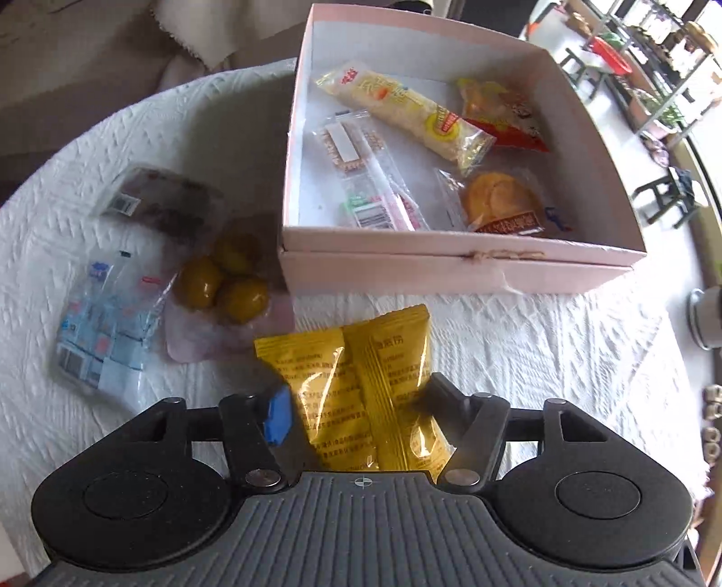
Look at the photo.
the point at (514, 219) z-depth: 191 mm
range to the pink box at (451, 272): 157 mm
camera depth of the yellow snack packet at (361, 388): 129 mm
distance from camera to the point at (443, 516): 49 mm
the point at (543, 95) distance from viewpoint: 203 mm
